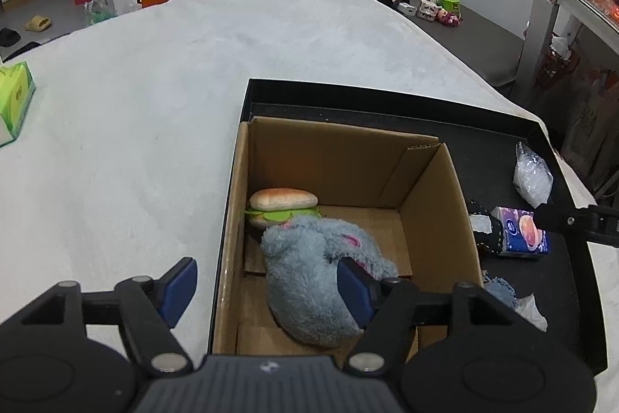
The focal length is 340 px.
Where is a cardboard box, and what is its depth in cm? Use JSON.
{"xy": [431, 199], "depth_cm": 24.1}
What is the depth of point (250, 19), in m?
0.54
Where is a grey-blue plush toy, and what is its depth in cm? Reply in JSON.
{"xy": [309, 271], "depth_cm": 19.5}
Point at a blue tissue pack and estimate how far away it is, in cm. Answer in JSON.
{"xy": [519, 230], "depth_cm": 27.5}
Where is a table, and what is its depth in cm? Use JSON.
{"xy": [137, 108], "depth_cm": 39.7}
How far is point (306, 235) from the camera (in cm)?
21.2
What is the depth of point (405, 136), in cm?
23.1
